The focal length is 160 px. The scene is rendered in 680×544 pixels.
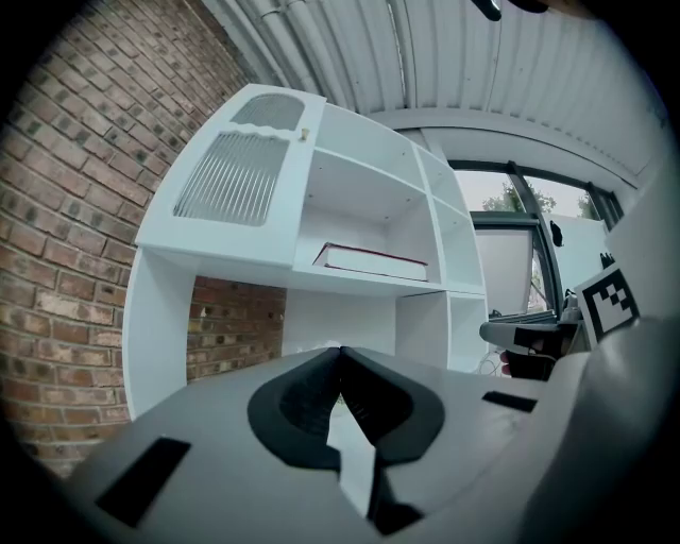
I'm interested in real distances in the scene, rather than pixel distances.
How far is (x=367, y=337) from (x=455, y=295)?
22.03 inches

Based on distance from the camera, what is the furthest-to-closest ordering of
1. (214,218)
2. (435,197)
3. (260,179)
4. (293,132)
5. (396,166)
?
(396,166) > (435,197) > (293,132) > (260,179) > (214,218)

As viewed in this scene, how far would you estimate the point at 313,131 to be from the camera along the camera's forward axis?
354mm

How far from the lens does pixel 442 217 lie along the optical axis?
0.602 metres

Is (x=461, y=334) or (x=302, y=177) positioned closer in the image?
(x=302, y=177)

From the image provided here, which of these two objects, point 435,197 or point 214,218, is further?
point 435,197

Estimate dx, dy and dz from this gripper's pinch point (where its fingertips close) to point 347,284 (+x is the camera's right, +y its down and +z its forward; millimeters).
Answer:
(11, -22, 264)

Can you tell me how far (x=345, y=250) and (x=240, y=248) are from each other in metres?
0.198

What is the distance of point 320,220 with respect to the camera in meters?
0.601

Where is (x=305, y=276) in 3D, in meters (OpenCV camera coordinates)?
(-0.069, 0.012, 0.319)

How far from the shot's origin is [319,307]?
38.80 inches

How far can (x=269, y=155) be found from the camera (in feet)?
0.982

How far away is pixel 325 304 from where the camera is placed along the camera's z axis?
3.215 ft

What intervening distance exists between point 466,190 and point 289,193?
5.748 feet

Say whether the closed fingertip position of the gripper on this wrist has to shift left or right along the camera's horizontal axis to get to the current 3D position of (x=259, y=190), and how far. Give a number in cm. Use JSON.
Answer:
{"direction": "left", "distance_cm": 16.4}

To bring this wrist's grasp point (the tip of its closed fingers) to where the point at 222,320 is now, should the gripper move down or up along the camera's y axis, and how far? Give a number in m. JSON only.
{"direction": "down", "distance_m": 0.163}

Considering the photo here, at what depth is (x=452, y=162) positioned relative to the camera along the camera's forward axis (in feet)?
4.174

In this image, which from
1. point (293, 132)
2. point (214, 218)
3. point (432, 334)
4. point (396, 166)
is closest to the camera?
point (214, 218)

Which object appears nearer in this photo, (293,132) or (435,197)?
(293,132)

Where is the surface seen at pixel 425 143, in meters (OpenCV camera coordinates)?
(0.721, -1.071, 1.050)

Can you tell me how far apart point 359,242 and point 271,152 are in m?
0.445

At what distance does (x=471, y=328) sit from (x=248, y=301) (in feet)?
3.389

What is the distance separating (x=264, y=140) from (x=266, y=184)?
0.147 metres

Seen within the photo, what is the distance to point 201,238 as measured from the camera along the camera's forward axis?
21.8 cm

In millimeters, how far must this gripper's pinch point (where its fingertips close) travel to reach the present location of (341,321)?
852

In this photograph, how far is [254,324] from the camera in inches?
30.54

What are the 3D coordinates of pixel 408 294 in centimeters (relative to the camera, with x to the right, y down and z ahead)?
(23.4, 8.2, 51.9)
